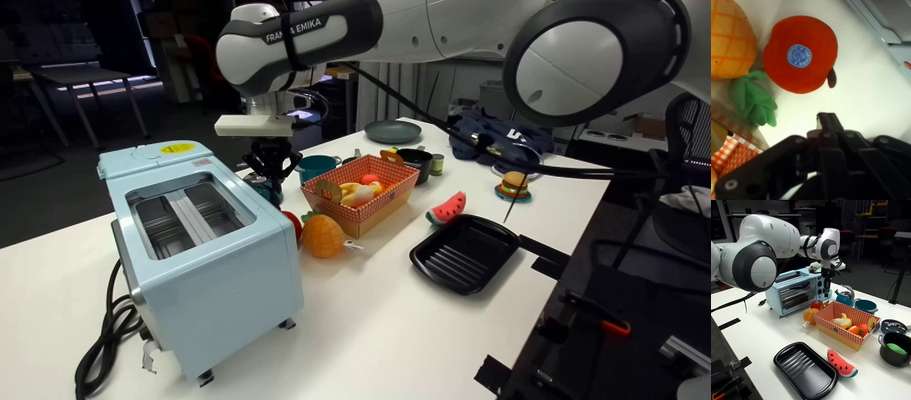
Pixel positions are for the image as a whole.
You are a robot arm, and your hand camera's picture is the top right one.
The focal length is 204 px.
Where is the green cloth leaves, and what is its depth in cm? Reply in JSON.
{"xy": [756, 100], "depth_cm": 23.4}
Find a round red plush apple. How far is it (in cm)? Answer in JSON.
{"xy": [801, 56], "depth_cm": 18.8}
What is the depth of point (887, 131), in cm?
28.7
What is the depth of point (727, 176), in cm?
9.2
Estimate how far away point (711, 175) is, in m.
0.267
